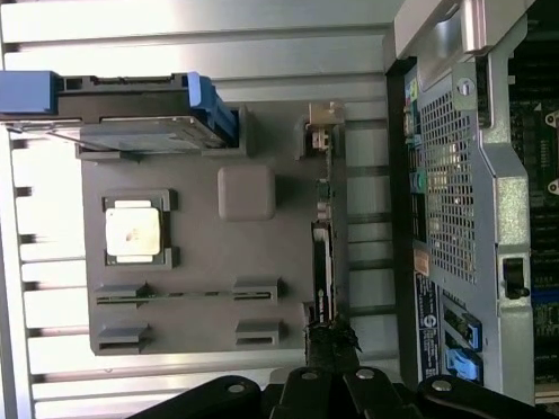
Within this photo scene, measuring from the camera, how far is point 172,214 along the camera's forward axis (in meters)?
0.372

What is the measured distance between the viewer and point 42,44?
38.3cm

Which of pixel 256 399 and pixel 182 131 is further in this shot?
pixel 182 131

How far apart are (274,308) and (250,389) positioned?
0.277 m

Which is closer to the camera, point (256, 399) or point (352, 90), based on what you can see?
point (256, 399)

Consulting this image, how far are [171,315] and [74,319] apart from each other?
0.085m

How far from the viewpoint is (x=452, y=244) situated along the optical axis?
26.5 centimetres

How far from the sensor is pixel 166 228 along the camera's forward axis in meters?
0.367

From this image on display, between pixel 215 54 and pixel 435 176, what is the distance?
20.9 centimetres

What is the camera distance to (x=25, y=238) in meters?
0.388

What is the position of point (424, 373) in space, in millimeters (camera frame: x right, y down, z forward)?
(120, 136, 359)

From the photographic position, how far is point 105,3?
37.8cm

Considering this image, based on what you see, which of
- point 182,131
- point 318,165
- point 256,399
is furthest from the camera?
point 318,165

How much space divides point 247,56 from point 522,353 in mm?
297

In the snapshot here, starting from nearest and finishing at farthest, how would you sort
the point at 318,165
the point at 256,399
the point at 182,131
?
the point at 256,399 → the point at 182,131 → the point at 318,165

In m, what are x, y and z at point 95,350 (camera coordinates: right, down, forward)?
(-0.144, 0.111, 0.357)

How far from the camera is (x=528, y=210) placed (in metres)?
0.202

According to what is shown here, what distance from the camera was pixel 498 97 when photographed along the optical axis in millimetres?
216

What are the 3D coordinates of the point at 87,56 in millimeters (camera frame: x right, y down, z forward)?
(-161, -128, 381)

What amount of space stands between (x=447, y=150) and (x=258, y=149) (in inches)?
6.27

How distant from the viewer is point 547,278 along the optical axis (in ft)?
1.149

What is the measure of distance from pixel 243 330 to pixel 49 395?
18.4cm

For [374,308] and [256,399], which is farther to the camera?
[374,308]
